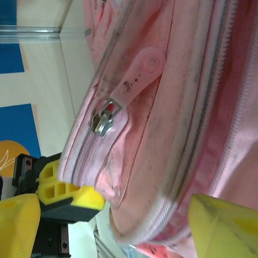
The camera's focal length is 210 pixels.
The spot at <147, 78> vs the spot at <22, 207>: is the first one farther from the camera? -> yes
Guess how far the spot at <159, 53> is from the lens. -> Estimated at 104 mm.
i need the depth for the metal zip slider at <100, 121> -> It's about 97 mm away.
